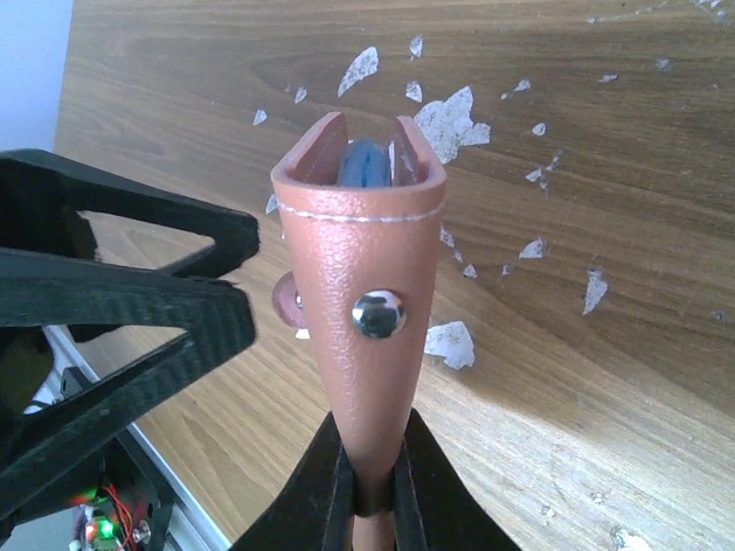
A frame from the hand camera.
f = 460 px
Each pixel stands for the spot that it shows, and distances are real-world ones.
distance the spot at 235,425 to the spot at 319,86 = 19.3 cm
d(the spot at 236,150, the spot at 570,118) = 19.0 cm
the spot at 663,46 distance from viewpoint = 13.5 cm
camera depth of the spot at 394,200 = 5.2 cm
